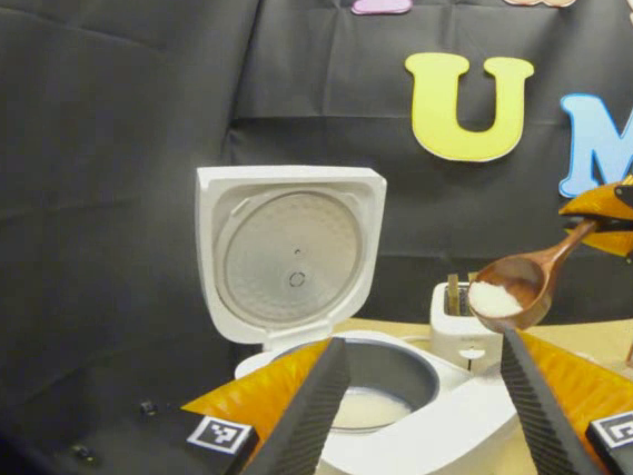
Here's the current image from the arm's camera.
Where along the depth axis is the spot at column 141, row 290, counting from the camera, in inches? 31.2 inches
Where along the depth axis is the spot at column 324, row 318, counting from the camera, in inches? 20.9 inches
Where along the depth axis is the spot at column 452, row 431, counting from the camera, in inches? 10.4 inches
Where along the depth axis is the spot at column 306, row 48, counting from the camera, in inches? 36.2 inches
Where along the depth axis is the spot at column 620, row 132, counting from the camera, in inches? 25.6 inches
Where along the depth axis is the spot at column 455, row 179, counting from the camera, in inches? 33.6 inches
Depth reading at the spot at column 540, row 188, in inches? 30.6 inches
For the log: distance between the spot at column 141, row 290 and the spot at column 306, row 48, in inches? 34.5 inches
